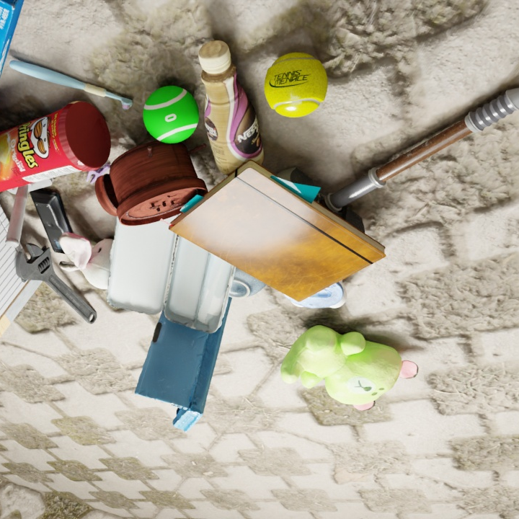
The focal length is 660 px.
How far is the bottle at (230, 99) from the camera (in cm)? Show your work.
Edges: (207, 41), (242, 163)
Real size ≈ 14.3 cm
Apparent size = √((242 - 207)² + (163 - 41)²) = 127 px
Depth = focal length · real size / apparent size = 660 · 14.3 / 127 = 74.3 cm
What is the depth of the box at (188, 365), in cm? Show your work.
Edges: (227, 300), (191, 426)
Real size ≈ 21.1 cm
Apparent size = √((227 - 191)² + (426 - 300)²) = 131 px
Depth = focal length · real size / apparent size = 660 · 21.1 / 131 = 106.3 cm
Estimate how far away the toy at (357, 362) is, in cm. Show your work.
Edges: (302, 332), (415, 376)
Real size ≈ 20.3 cm
Apparent size = √((415 - 302)² + (376 - 332)²) = 121 px
Depth = focal length · real size / apparent size = 660 · 20.3 / 121 = 110.7 cm
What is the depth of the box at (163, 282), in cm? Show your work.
Edges: (109, 253), (230, 285)
Real size ≈ 18.5 cm
Apparent size = √((230 - 109)² + (285 - 253)²) = 125 px
Depth = focal length · real size / apparent size = 660 · 18.5 / 125 = 97.7 cm
